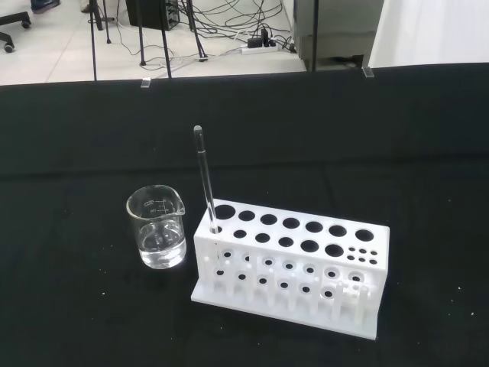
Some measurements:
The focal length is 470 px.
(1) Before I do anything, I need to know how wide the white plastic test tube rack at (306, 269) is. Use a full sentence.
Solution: From the image, the width of the white plastic test tube rack at (306, 269) is estimated at 132 millimeters.
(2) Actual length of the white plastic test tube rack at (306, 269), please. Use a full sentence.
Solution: The span of the white plastic test tube rack at (306, 269) along its longest direction is 226 millimeters.
